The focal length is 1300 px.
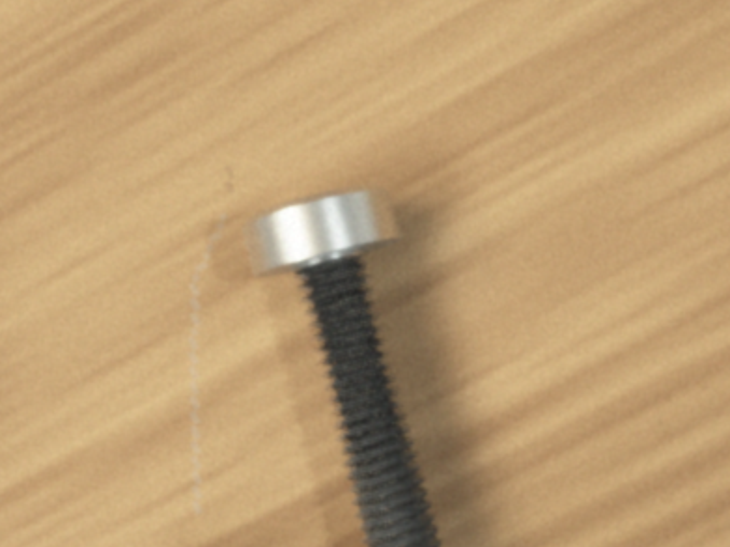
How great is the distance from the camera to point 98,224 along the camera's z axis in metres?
0.140

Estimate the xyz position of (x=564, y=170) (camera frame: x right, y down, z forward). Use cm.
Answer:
(2.1, -1.1, 13.4)

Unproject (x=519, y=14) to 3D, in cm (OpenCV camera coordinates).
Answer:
(1.6, -2.7, 13.5)

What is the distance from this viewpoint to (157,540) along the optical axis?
13.8 cm

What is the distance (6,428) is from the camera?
0.141m

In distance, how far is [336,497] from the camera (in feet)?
0.446

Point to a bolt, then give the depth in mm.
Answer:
(376, 437), 125 mm

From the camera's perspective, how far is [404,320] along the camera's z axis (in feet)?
0.445

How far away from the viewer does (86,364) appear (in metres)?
0.140

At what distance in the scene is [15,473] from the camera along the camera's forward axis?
5.54 inches

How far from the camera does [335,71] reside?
0.137 meters
